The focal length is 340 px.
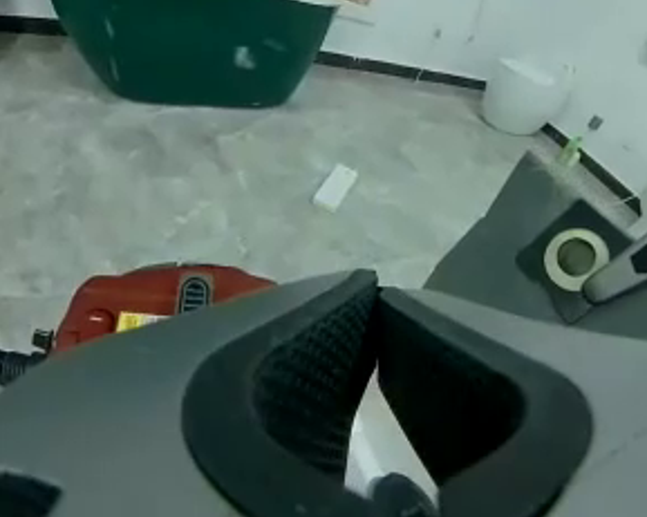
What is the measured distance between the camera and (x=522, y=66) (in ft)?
5.52

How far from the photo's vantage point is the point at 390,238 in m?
1.12

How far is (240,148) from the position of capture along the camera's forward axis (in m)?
1.19

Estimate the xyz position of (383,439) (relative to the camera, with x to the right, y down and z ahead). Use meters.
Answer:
(0.120, 0.404, 0.757)

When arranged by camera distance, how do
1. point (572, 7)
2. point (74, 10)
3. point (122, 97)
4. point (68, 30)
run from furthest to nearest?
1. point (572, 7)
2. point (122, 97)
3. point (68, 30)
4. point (74, 10)

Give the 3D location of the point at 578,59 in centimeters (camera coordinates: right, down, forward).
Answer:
(182.0, -127.7, 168.3)

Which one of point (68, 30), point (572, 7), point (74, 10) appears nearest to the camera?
point (74, 10)

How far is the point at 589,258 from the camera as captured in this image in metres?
0.27

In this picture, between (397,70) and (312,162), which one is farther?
(397,70)

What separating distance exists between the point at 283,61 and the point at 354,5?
2.795 feet

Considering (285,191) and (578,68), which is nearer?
(285,191)

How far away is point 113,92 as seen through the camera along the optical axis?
3.821 ft

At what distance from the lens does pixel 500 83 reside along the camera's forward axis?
1759mm

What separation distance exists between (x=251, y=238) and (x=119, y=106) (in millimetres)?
780

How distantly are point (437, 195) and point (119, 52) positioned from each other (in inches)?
52.54

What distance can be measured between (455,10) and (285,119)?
152.3 cm

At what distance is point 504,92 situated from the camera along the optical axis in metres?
1.76

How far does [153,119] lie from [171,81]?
159mm

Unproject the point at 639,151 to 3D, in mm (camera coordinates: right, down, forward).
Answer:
(2027, -520, 1569)

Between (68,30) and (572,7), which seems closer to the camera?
(68,30)

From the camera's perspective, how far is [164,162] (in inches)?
41.43

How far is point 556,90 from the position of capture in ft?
5.56

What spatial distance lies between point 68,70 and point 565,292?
1787 mm
